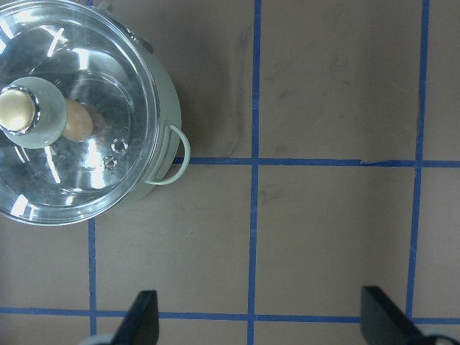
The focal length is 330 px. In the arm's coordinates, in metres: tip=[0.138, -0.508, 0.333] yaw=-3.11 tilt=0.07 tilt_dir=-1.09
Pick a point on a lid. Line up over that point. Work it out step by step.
Lid: at (58, 42)
Spot straight below the gripper: (248, 205)
Gap right in the image ≈ -0.226 m
Gap up in the image ≈ 0.213 m
Image right, in the arm's axes = (cos(yaw), sin(yaw)) = (cos(-3.11), sin(-3.11)) = (-1.000, -0.032)
Image up, in the arm's axes = (-sin(yaw), cos(yaw)) = (0.032, -1.000)
Move = gap right * image right + gap up * image up = -0.226 * (-1.000, -0.032) + 0.213 * (0.032, -1.000) = (0.233, -0.206) m
New position = tip + move = (0.138, -0.508) + (0.233, -0.206) = (0.371, -0.714) m
Length of the move = sqrt(0.233^2 + (-0.206)^2) = 0.311 m
Lined up already (within 0.02 m)? 0.311 >= 0.02, so no
